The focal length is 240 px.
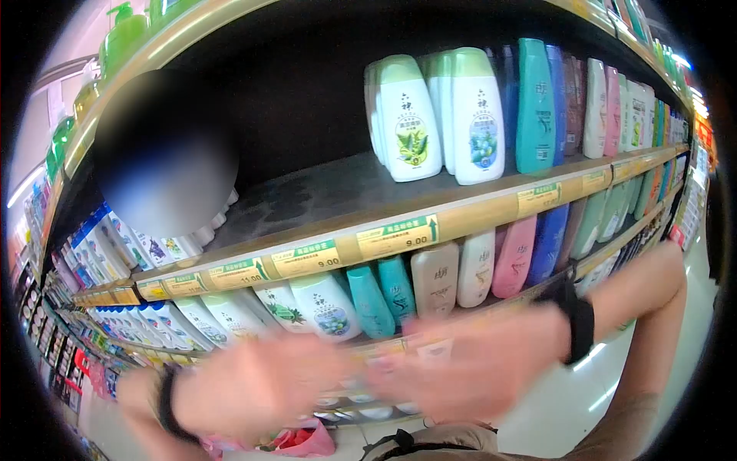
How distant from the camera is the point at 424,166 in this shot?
0.966ft

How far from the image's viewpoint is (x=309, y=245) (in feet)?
0.820

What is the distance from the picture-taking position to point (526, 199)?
24.3 cm

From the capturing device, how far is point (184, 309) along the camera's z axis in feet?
1.138

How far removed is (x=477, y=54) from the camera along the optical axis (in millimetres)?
181

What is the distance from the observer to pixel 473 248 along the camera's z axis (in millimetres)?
343

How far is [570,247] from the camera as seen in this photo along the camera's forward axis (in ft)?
1.230

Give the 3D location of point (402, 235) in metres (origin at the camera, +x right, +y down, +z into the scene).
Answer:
(0.039, 0.011, 0.250)

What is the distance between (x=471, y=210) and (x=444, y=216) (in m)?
0.034

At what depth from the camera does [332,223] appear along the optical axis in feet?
0.866

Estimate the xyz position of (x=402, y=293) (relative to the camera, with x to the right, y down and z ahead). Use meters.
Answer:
(0.061, 0.113, 0.379)

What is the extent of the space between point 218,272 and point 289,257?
109mm

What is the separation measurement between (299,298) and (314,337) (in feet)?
0.546

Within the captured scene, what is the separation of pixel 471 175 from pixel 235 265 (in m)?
0.306

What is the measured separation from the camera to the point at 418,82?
23.6 cm

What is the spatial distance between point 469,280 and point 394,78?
335mm

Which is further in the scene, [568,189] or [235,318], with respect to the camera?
[235,318]

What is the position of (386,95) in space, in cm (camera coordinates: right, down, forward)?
(2.4, -15.1, 24.3)

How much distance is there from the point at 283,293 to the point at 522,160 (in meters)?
0.420
